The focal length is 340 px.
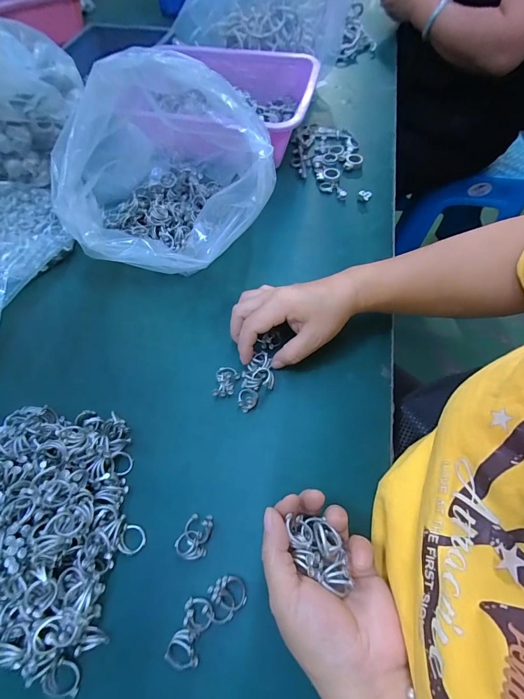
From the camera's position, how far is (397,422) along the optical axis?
35.2 cm

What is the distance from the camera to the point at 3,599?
0.225 metres

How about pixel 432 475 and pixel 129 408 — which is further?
pixel 129 408

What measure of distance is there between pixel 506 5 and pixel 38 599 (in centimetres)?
101.1

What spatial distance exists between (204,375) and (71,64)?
0.430 meters

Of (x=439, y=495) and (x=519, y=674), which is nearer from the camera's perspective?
(x=519, y=674)

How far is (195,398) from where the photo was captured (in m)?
0.338

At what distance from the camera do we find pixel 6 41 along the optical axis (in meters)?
0.398

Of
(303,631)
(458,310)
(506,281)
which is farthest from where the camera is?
(458,310)

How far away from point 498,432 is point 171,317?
0.321m

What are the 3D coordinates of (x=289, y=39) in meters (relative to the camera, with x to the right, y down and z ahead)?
(0.047, -0.536, 0.596)

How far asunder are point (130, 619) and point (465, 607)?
22.8 centimetres

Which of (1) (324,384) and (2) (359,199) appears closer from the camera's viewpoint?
(1) (324,384)

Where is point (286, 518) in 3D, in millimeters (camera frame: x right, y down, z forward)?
(17, 121, 238)

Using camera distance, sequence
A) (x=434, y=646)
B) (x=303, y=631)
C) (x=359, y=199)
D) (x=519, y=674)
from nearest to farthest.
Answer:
(x=519, y=674), (x=434, y=646), (x=303, y=631), (x=359, y=199)

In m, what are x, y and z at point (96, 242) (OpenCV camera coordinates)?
(-0.166, -0.107, 0.334)

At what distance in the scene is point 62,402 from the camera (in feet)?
1.103

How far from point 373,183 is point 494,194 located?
67.6 centimetres

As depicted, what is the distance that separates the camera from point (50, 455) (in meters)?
0.278

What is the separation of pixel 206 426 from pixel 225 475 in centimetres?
5.1

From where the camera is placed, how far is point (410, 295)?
328 mm

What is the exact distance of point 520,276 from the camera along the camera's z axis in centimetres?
28.6

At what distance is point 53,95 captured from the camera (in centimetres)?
40.0
